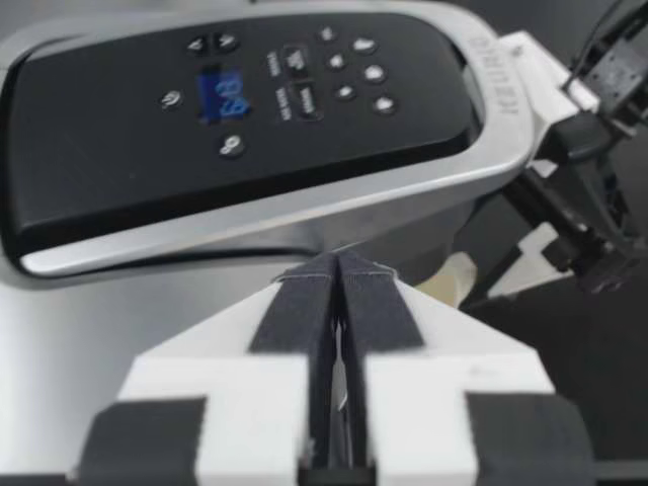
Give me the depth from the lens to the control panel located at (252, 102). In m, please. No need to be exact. About 0.24 metres.
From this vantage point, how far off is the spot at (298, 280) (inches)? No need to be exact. 4 inches from the camera.
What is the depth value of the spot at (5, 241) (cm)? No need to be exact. The depth is 22 centimetres.
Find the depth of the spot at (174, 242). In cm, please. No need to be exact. Close to 22 centimetres.
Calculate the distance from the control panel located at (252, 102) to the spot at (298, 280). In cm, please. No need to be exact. Just about 15 centimetres.
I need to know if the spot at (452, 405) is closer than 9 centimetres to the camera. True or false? true
